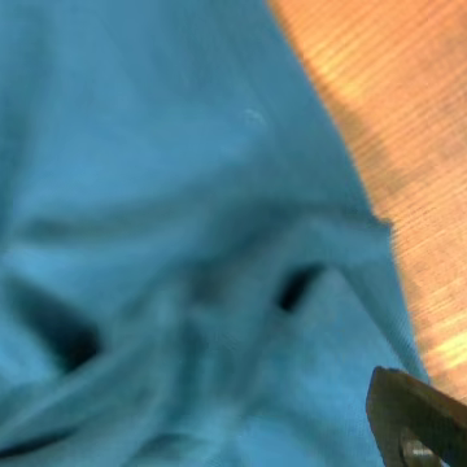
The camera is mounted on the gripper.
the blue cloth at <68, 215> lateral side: Left.
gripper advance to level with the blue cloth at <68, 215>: 10.1 cm.
